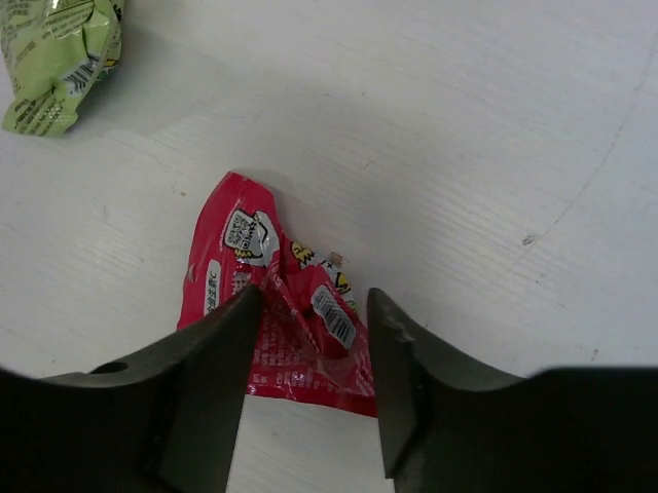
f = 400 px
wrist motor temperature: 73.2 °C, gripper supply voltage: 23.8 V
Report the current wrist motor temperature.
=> 73.2 °C
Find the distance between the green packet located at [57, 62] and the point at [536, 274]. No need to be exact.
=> roughly 7 inches
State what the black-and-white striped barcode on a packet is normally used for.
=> Scanning to identify the product
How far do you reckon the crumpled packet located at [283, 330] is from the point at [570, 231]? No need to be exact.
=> roughly 4 inches
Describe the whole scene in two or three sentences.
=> A crumpled red packet with a QR code and a barcode lies on a pale, slightly scuffed surface between two dark gripper fingers. Part of a green packet is visible in the upper left corner. The rest of the surface is mostly bare, with a few faint marks.
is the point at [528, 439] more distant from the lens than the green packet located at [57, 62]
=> no
